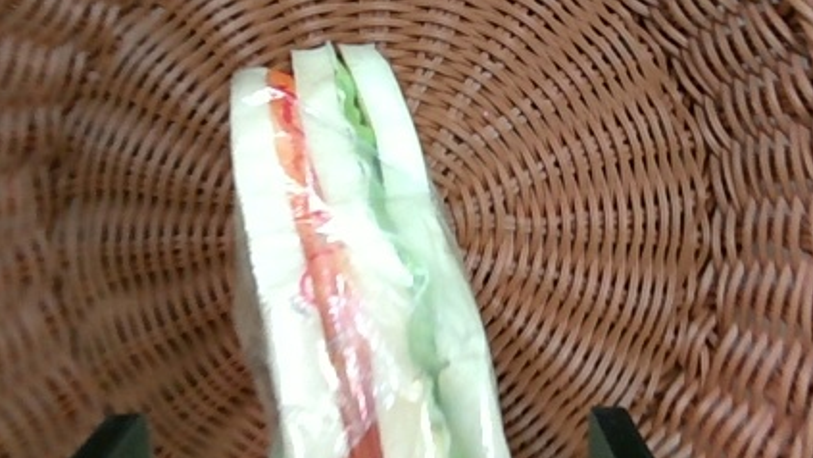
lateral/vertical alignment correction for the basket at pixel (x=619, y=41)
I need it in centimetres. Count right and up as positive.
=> 8.0, 7.3
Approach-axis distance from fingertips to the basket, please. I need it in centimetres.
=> 9.9
